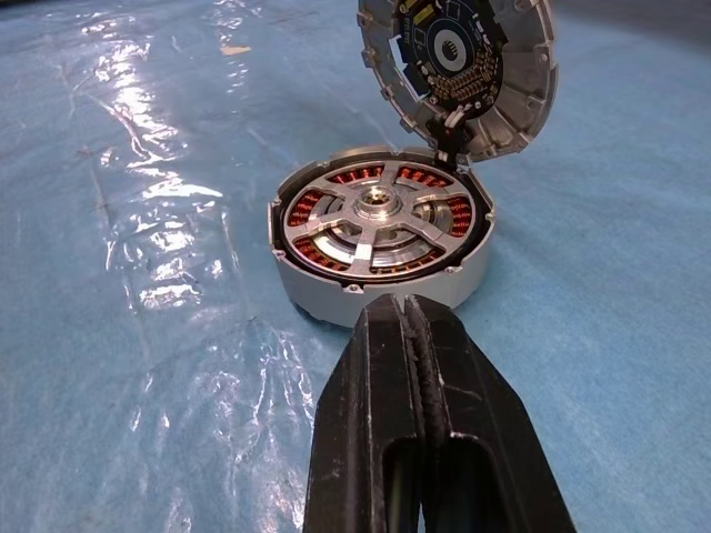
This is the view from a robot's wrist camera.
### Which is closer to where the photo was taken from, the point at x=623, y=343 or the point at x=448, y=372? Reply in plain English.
It looks like the point at x=448, y=372 is nearer.

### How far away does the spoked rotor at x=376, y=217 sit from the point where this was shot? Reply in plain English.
17.8 cm or so.

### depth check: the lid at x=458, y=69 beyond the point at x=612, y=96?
No.

